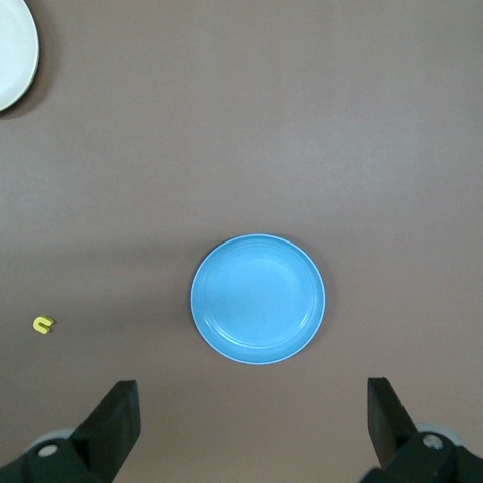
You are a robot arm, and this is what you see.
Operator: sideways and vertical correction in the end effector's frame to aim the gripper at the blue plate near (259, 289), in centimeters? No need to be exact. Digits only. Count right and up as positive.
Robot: (-2, -6)
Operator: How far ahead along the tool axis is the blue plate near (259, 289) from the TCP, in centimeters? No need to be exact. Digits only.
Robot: 42
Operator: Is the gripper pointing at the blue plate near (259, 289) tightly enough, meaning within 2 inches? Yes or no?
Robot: No
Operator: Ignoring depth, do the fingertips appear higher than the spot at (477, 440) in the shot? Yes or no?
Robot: Yes
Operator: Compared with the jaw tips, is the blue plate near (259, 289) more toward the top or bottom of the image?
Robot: Top
